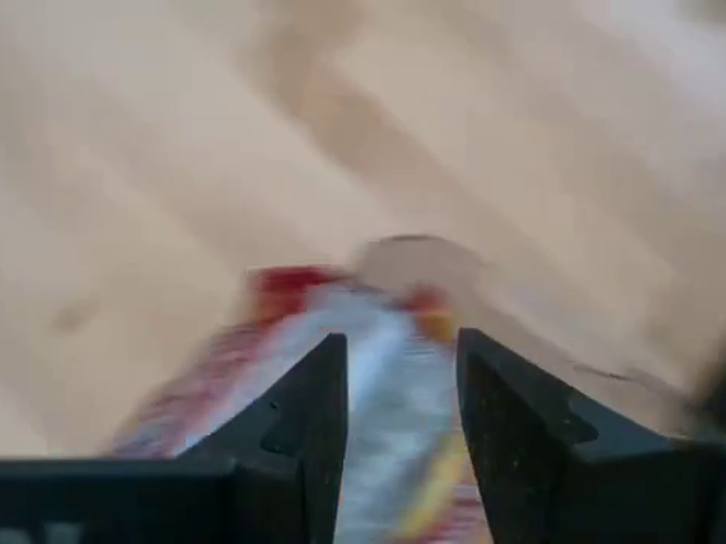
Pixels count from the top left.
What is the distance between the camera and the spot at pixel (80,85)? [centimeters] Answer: 30.4 centimeters.
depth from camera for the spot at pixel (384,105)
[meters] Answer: Depth: 0.314 meters.
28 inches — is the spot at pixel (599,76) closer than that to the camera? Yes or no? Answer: Yes.
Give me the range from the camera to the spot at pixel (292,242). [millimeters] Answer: Estimated at 296 millimeters.
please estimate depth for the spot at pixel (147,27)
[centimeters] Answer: I'd say 31.3 centimeters.
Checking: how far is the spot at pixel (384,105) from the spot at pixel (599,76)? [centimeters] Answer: 14.6 centimeters or so.
